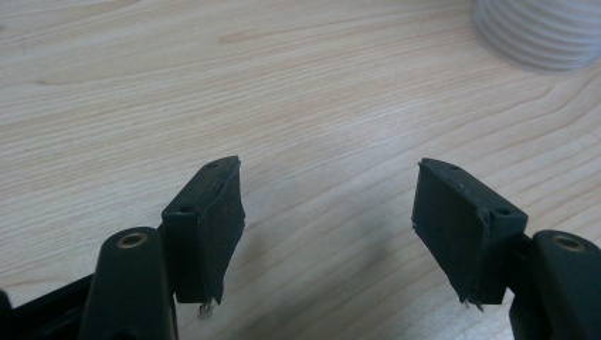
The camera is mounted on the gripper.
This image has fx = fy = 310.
Looking at pixel (505,135) and pixel (241,31), the one further back is pixel (241,31).
Seen from the camera, pixel (547,173) lies at a depth of 132 mm.
With pixel (53,286) set to zero depth, pixel (370,19) sits at 76 mm.
Pixel (209,155) lies at roughly 131 mm from the camera.
The distance between the lens and pixel (135,27) is 170 mm.
